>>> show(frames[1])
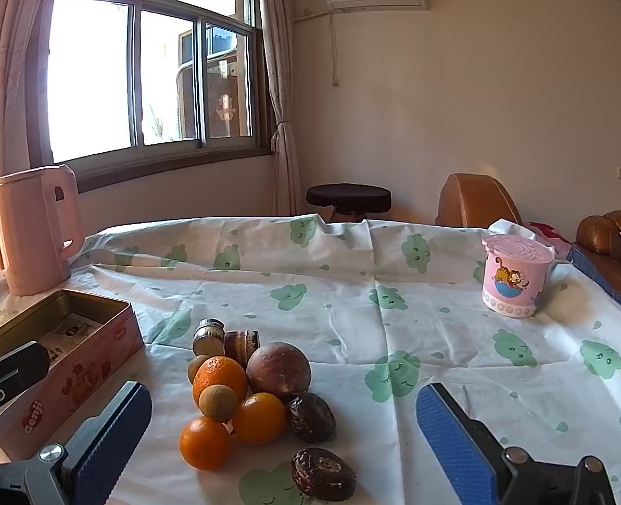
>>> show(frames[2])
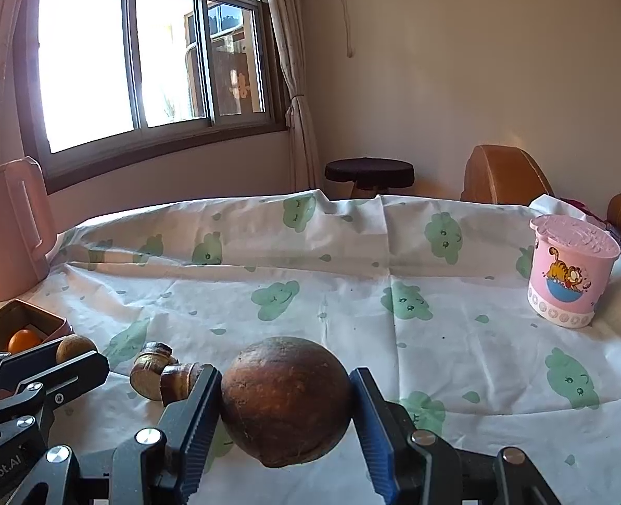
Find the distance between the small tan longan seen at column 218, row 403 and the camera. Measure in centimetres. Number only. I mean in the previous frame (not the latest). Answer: 17.6
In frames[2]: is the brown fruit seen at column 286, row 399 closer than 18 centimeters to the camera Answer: Yes
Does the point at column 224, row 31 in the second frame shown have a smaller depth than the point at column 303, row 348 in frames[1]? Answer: No
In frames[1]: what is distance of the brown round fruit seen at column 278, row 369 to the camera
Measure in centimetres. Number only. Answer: 21.4
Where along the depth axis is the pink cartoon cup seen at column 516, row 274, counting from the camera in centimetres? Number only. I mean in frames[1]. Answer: 33.1
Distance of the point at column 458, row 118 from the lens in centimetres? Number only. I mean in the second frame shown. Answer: 199.8
